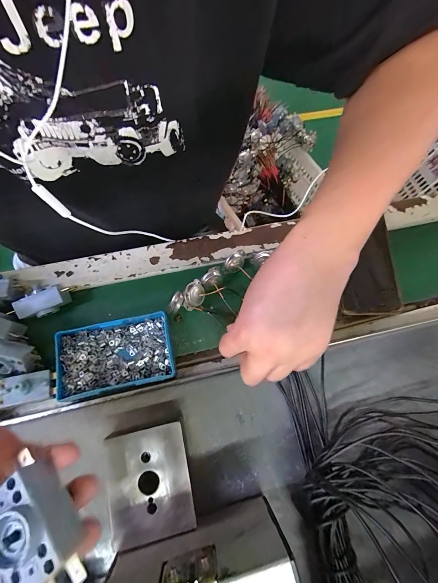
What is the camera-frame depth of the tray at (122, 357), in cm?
27.7
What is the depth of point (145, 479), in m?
0.206
